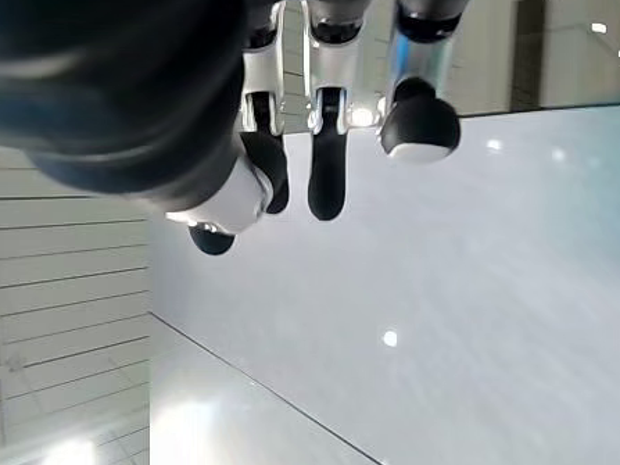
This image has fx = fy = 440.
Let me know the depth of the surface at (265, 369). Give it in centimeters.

The surface at (265, 369) sits 76.9 centimeters from the camera.

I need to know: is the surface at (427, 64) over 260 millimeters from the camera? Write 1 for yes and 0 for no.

0

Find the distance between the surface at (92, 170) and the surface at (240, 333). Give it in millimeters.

The distance from the surface at (92, 170) to the surface at (240, 333) is 812 millimeters.

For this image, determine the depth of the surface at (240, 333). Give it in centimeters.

Seen from the camera, the surface at (240, 333) lies at a depth of 84.4 centimeters.

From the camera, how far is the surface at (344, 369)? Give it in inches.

The estimated depth of the surface at (344, 369) from the camera is 24.1 inches.

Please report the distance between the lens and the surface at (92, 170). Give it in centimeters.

From the viewpoint of this photo, the surface at (92, 170) is 6.6 centimeters away.

